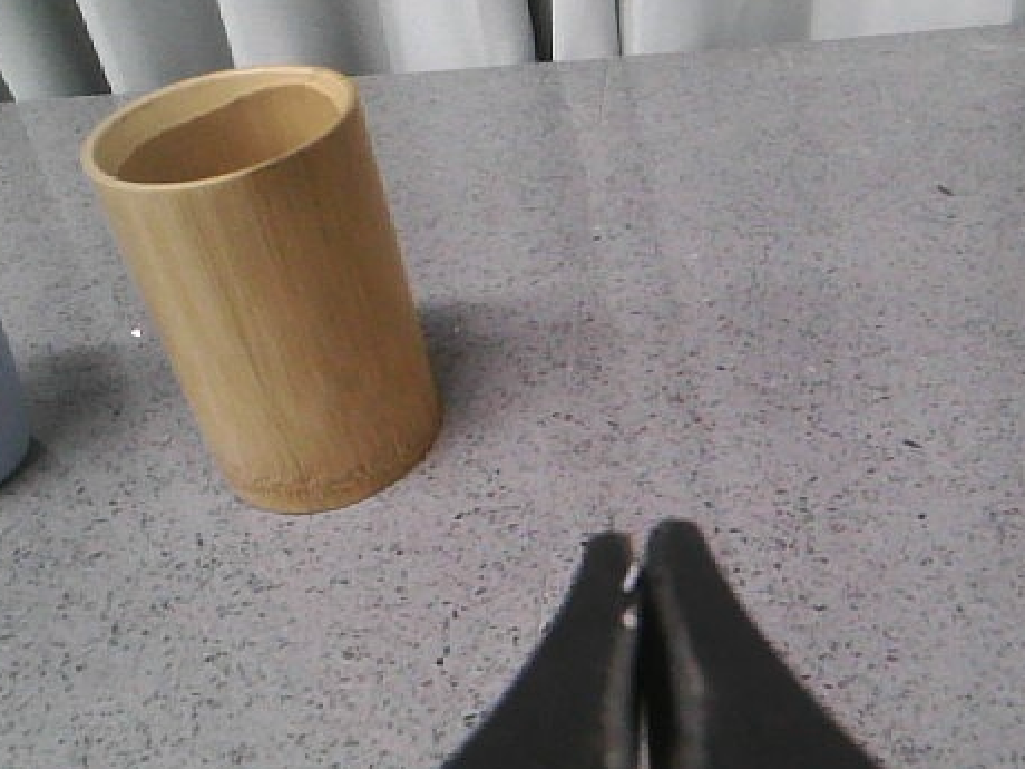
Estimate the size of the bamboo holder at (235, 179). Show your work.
Actual size ≈ 14.8 cm
Edge pixels: (197, 78), (376, 489)
Size in pixels = sqrt((376 - 197)^2 + (489 - 78)^2) = 448 px
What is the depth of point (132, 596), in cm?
35.1
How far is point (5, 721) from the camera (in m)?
0.317
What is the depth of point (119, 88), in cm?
70.6
